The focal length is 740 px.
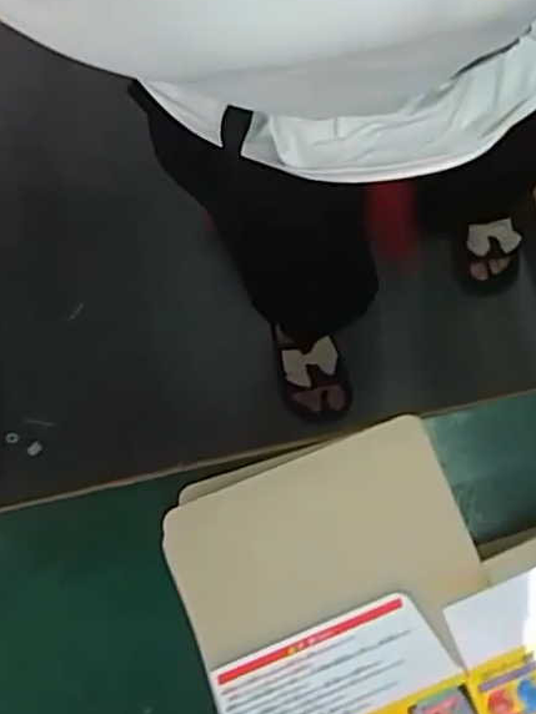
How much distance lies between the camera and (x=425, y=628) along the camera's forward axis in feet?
1.393

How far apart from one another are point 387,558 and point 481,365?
0.829 meters

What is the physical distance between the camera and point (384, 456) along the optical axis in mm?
457

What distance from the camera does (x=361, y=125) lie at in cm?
39.9

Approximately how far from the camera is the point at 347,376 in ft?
4.052

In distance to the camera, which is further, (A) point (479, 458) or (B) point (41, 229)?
(B) point (41, 229)

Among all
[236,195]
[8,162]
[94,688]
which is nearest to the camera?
[94,688]

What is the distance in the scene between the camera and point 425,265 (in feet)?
4.124

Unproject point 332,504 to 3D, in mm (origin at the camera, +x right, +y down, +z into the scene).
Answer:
(43, 91, 459)

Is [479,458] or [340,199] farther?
[340,199]

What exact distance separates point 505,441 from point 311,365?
67.9 centimetres

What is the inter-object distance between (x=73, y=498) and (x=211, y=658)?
5.64 inches

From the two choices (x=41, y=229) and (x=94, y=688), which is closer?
(x=94, y=688)

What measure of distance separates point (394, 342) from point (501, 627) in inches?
32.47

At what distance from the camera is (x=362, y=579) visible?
1.458 ft

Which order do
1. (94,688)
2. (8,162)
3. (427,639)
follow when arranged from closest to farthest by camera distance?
(427,639) → (94,688) → (8,162)

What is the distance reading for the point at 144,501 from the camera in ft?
1.674

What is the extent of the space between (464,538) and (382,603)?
2.41 inches

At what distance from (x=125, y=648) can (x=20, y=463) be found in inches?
34.61

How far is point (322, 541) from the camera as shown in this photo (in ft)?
1.497

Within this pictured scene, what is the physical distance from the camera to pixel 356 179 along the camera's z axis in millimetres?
464

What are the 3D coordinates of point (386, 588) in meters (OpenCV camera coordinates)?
(0.073, 0.137, 0.438)

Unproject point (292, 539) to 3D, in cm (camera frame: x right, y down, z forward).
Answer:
(1.9, 11.1, 46.0)
